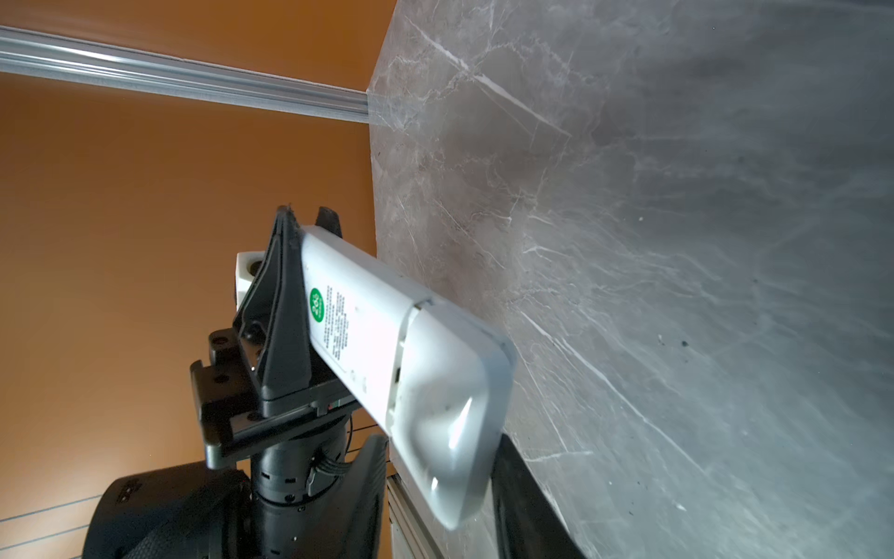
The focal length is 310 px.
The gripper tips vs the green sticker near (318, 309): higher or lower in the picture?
lower
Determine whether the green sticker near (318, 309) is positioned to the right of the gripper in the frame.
no
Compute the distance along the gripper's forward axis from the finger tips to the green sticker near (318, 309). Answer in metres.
0.060m
